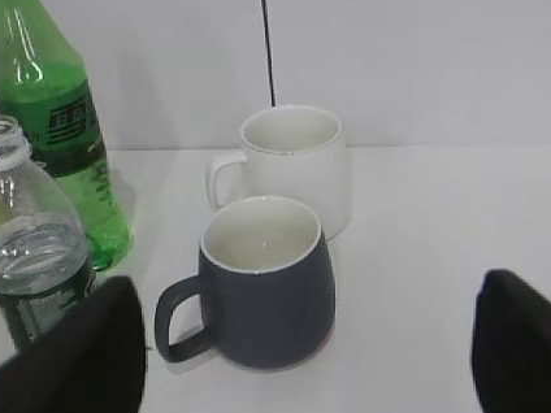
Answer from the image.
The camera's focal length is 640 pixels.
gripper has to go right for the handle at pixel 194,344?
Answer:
no
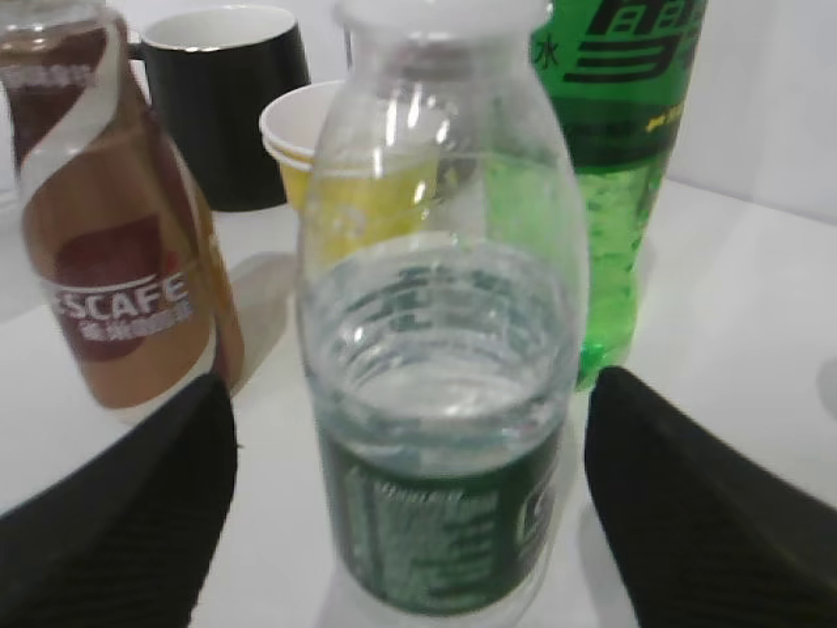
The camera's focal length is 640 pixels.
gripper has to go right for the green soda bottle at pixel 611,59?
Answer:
yes
